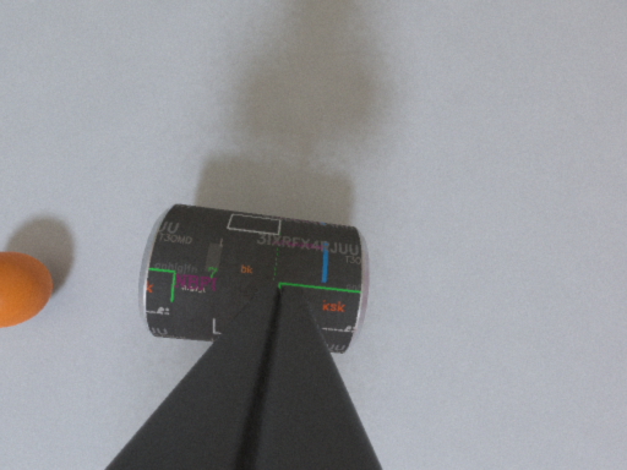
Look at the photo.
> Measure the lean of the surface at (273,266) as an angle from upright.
84 degrees
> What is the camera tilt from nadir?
14 degrees
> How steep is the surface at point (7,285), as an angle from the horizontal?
37 degrees
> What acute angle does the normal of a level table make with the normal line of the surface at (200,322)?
45 degrees
